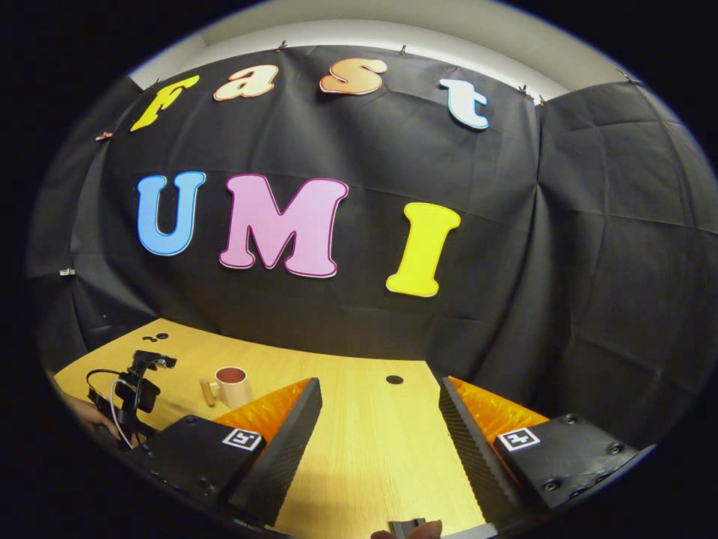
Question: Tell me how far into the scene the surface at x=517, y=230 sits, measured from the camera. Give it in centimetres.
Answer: 67.0 cm

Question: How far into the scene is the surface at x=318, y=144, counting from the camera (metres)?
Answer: 0.603 m

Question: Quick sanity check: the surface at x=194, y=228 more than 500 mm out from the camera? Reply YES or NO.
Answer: YES

